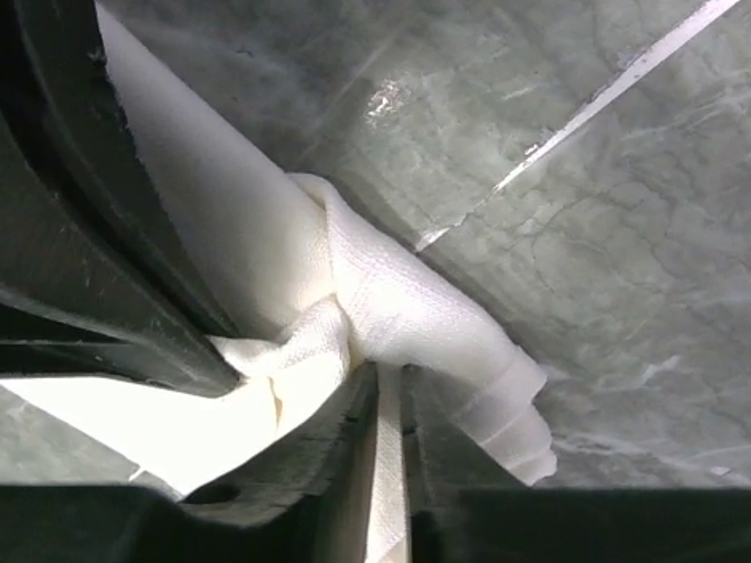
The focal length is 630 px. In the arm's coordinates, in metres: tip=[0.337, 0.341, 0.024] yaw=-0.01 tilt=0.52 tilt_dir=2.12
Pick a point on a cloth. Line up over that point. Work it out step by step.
Cloth: at (330, 295)
Where the gripper would land: (386, 381)
Offset right in the image ≈ -0.013 m
Offset up in the image ≈ 0.021 m
Image right, in the arm's axes = (cos(yaw), sin(yaw)) = (cos(-0.01), sin(-0.01)) = (1.000, -0.010)
Image up, in the arm's axes = (-sin(yaw), cos(yaw)) = (0.010, 1.000)
Move = offset right × image right + offset up × image up = -0.013 × (1.000, -0.010) + 0.021 × (0.010, 1.000) = (-0.013, 0.021) m
Goal = tip + move = (0.337, 0.341) + (-0.013, 0.021) = (0.324, 0.362) m
Length of the move = √((-0.013)² + 0.021²) = 0.025 m
Already lined up (within 0.02 m)? 0.025 ≥ 0.02, so no
